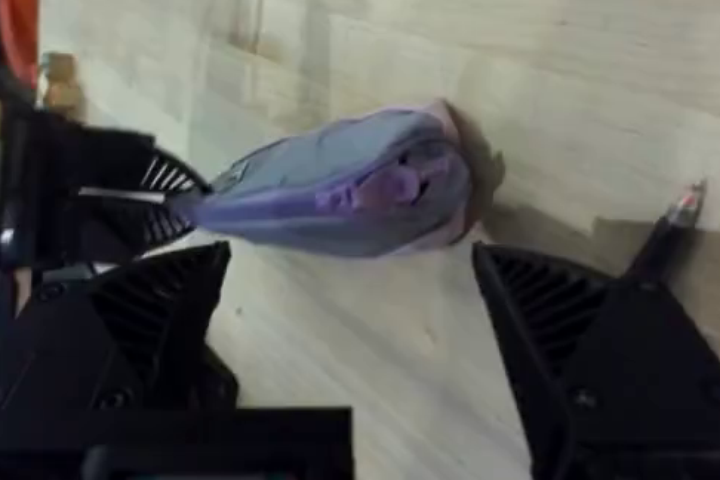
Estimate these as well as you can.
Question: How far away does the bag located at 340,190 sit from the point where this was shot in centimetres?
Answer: 24.9

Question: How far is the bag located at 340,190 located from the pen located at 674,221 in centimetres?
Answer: 14.2

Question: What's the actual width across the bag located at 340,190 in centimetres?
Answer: 7.5

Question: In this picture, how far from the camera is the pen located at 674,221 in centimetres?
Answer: 22.5

